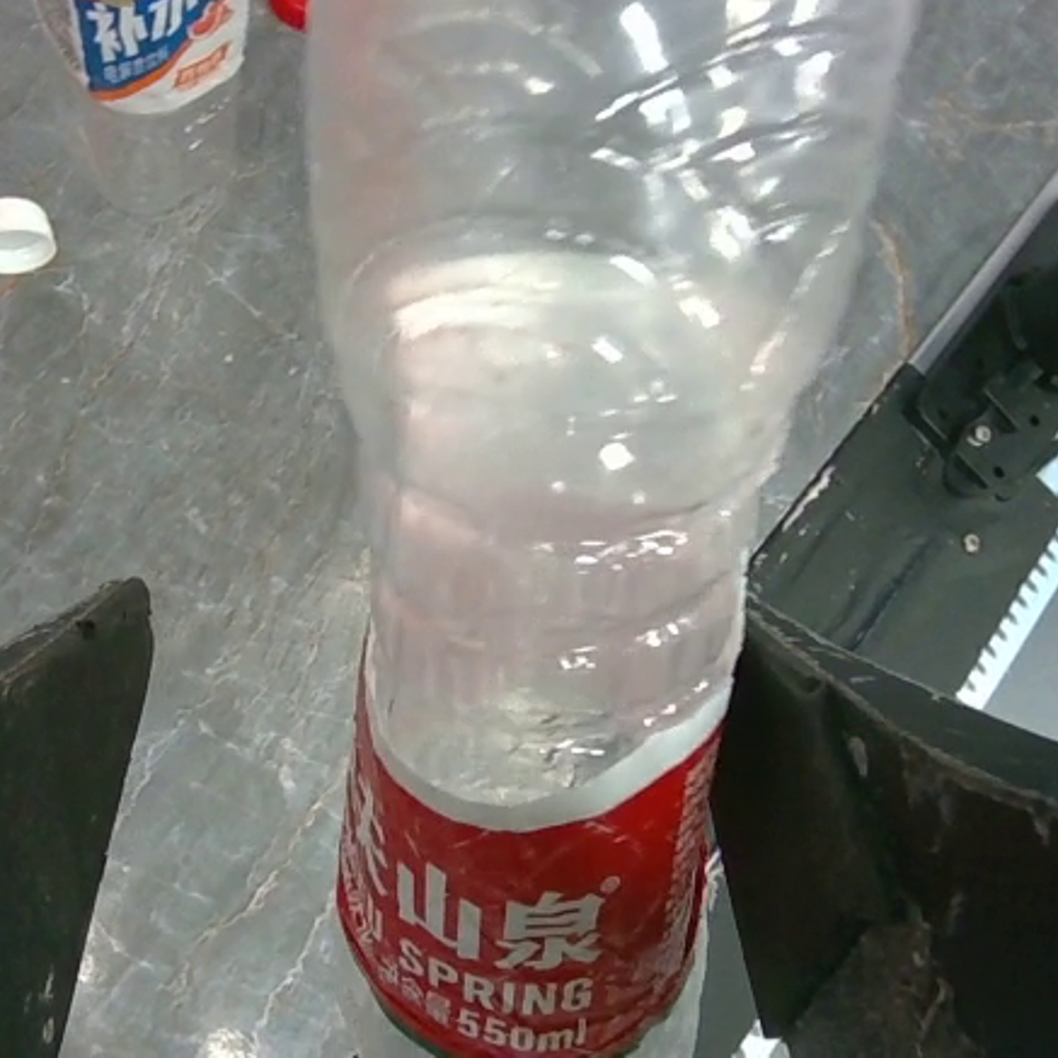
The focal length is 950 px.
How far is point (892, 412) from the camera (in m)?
0.463
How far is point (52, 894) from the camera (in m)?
0.110
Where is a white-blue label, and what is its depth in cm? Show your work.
Pixel: (161, 18)
Edge pixels: (73, 27), (248, 2)
Size in the image = √((248 - 73)² + (27 - 2)²) = 177 px
Actual size ≈ 5.3 cm
Depth = focal length × actual size / size in the image = 950 × 5.3 / 177 = 28.4 cm
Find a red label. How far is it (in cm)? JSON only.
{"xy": [499, 943], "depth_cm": 9.4}
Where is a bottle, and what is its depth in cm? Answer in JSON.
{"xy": [596, 180], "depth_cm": 8.0}
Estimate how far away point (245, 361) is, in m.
0.383
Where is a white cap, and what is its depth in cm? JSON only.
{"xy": [10, 240], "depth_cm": 34.8}
